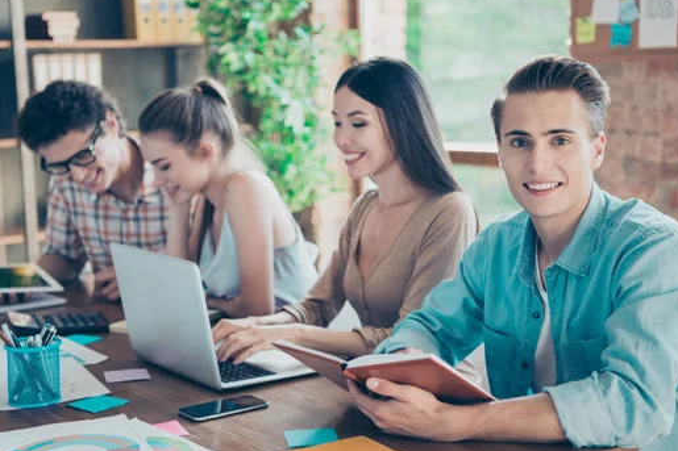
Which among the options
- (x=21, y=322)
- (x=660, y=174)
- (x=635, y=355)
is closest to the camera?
(x=635, y=355)

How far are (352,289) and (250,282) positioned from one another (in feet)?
0.91

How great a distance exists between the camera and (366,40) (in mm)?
4831

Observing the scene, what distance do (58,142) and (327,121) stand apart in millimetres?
2151

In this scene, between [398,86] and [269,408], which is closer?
[269,408]

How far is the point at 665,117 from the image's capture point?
3.20 meters

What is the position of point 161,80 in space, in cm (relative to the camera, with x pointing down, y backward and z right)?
(-75, -491, -92)

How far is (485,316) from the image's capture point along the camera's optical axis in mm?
1768

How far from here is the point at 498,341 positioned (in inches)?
68.3

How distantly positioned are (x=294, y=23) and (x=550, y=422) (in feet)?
12.1

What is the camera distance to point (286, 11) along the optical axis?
4.35m

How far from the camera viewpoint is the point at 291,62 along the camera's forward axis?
4350 mm

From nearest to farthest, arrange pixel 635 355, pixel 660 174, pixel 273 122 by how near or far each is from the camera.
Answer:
pixel 635 355, pixel 660 174, pixel 273 122

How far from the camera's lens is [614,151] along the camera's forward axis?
11.1 feet

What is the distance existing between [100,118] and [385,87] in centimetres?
104

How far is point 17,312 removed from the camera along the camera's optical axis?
8.05 ft

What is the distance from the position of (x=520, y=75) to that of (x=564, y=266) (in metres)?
0.33

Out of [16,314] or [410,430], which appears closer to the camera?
[410,430]

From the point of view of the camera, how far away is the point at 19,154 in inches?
172

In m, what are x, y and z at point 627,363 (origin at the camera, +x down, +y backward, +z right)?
(0.20, -1.41, 0.42)

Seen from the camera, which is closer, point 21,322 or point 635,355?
point 635,355

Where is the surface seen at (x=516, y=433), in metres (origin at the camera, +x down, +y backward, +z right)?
(0.30, -1.40, 0.26)

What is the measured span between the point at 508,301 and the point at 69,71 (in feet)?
10.4
